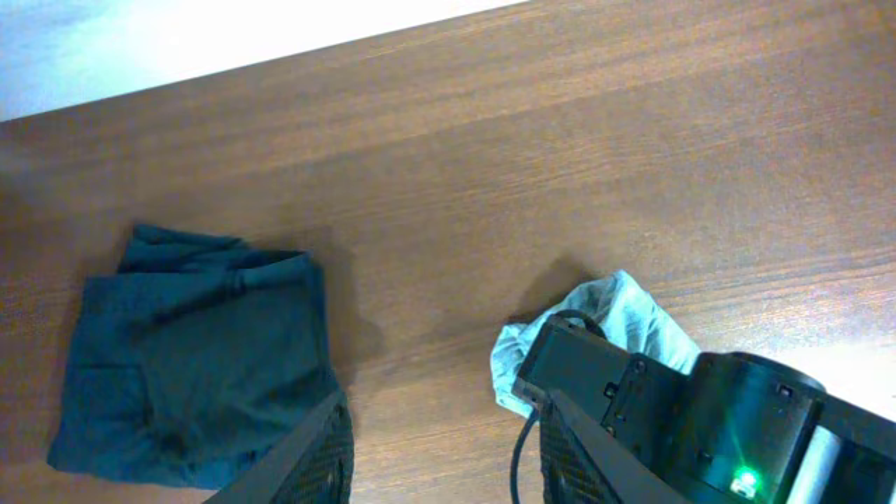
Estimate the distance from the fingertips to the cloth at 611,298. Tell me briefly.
Approximately 15.6 inches.
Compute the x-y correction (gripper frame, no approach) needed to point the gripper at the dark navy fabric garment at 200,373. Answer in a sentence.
It's 9.2 inches left and 8.5 inches down in the gripper's frame.
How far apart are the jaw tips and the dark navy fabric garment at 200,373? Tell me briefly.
Roughly 16.2 inches.
